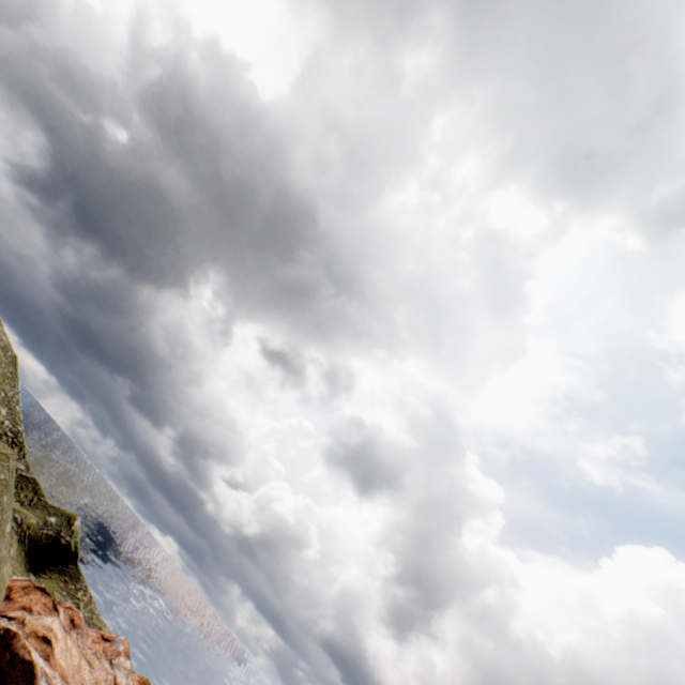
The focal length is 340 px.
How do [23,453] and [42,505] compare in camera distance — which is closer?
[42,505]

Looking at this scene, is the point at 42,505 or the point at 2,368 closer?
the point at 42,505

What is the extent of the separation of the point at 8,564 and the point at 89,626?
1412 centimetres

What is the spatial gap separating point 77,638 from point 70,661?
2750 mm

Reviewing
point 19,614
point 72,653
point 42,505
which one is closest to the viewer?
point 19,614

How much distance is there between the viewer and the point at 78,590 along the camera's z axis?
34.4 metres

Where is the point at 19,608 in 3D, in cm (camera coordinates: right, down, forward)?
(-2090, 1723, 2219)

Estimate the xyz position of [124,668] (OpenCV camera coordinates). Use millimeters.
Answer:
(-17767, 26584, 27938)

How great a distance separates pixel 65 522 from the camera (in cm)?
3784

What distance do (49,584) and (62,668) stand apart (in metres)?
15.8

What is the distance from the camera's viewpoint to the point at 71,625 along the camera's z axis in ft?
82.2

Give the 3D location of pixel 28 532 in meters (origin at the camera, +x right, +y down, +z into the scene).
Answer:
(-30.58, 18.50, 33.34)

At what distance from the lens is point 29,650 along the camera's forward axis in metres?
19.0

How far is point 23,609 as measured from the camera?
22125 mm

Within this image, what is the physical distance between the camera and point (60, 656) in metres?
21.5

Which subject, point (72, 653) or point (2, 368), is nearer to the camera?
point (72, 653)

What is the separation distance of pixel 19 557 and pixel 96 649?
11.9 metres

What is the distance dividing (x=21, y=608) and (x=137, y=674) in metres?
16.3

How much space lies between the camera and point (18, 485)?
3922 cm

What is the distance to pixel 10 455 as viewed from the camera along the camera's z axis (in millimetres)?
23719

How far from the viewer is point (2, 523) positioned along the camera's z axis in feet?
72.7

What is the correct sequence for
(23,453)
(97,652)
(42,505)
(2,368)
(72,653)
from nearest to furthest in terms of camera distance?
(72,653), (97,652), (42,505), (23,453), (2,368)

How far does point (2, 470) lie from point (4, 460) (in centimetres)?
67
